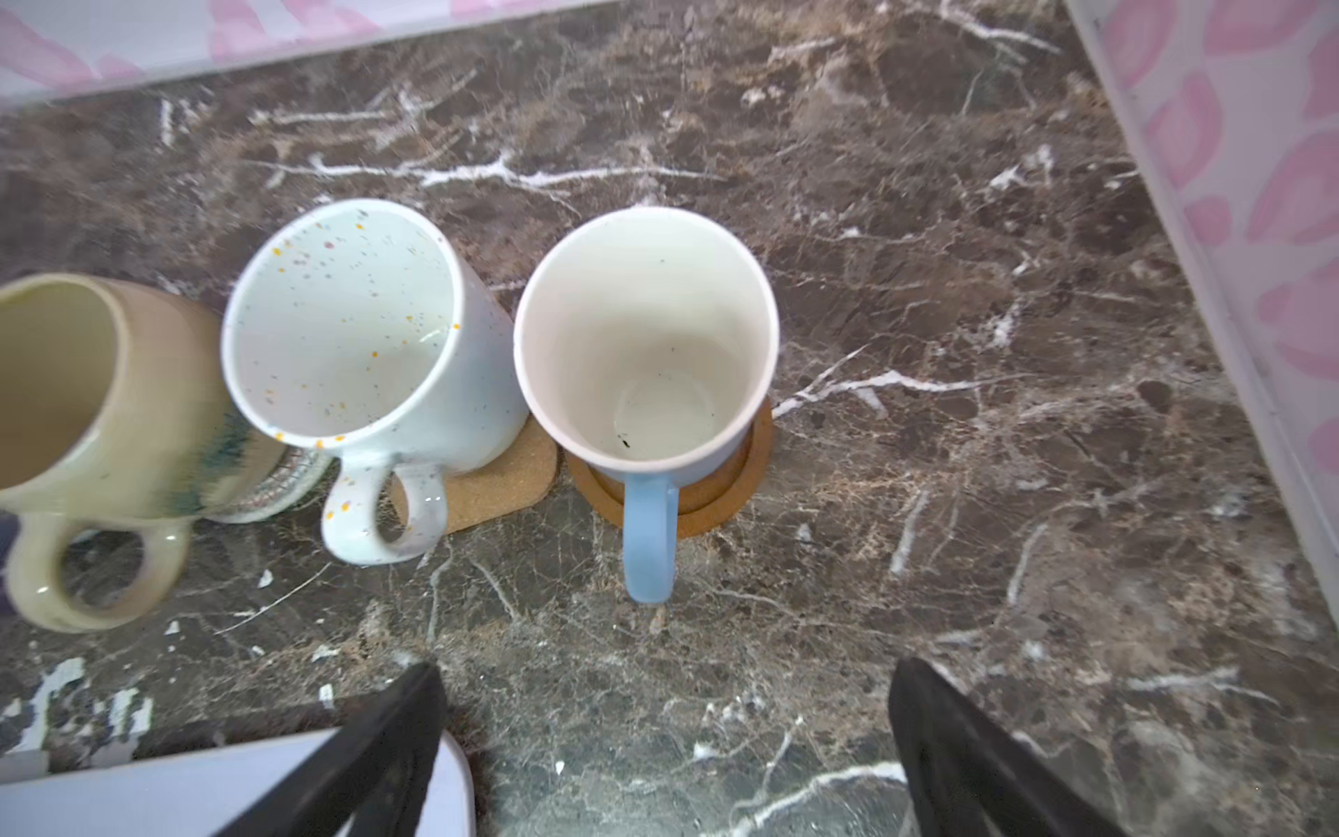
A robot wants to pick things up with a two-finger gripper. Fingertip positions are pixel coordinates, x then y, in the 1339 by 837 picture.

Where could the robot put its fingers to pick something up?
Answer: [[560, 474], [786, 361]]

